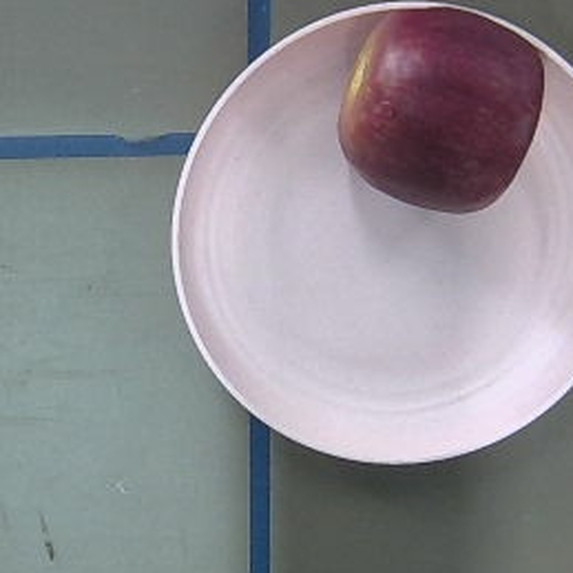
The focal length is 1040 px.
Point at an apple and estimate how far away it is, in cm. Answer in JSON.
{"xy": [439, 113], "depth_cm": 37.9}
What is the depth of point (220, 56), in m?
0.456
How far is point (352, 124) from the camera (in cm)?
40.2
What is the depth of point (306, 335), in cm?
47.3
